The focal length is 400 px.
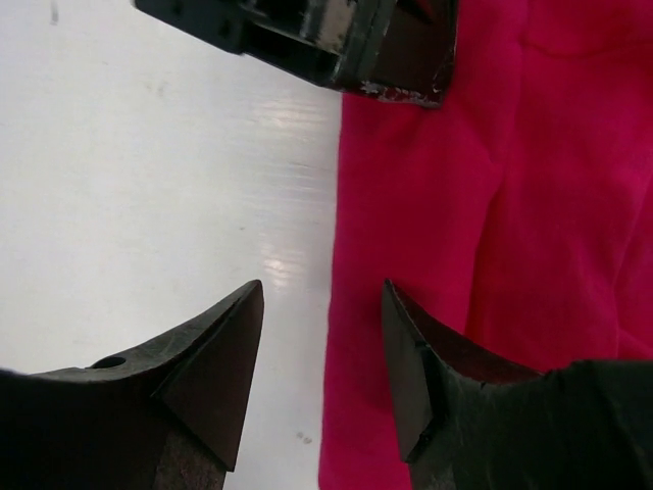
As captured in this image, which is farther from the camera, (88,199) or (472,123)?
(88,199)

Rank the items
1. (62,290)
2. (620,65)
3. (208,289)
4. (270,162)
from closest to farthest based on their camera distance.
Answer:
1. (620,65)
2. (270,162)
3. (208,289)
4. (62,290)

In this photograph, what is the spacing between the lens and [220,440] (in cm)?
9.7

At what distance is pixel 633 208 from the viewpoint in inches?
6.26

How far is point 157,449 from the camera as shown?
6.6 centimetres

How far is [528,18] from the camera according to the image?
0.159 meters

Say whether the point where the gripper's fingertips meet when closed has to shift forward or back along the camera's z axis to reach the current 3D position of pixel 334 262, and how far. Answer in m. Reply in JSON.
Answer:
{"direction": "forward", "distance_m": 0.040}

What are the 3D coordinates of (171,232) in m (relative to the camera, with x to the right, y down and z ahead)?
(-0.095, -0.006, 0.233)

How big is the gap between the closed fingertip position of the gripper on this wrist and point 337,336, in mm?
46

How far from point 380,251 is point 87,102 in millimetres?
194

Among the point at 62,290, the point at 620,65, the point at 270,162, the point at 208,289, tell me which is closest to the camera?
the point at 620,65

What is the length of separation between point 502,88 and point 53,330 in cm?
30.5

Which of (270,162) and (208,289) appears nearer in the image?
(270,162)

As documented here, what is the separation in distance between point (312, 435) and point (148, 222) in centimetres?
15.7

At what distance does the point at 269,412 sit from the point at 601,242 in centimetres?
19.4

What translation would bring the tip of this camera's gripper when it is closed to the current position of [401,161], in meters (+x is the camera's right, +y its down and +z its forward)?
(0.034, -0.053, 0.024)

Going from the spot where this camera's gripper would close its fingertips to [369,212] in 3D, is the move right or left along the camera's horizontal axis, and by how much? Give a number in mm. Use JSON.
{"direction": "right", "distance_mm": 21}

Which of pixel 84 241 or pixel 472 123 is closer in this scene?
pixel 472 123

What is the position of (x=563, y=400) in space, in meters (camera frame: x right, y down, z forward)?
(0.021, 0.014, 0.036)

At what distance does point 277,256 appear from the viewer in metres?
0.219

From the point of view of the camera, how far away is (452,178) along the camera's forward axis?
167 millimetres

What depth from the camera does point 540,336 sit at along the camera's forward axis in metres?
0.175

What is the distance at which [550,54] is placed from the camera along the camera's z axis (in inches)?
6.32

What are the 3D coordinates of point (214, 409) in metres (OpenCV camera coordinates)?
(-0.028, 0.039, 0.093)

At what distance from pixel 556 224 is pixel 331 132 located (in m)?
0.111

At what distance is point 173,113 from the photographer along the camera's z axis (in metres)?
0.219

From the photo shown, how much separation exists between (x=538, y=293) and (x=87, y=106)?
26.1 cm
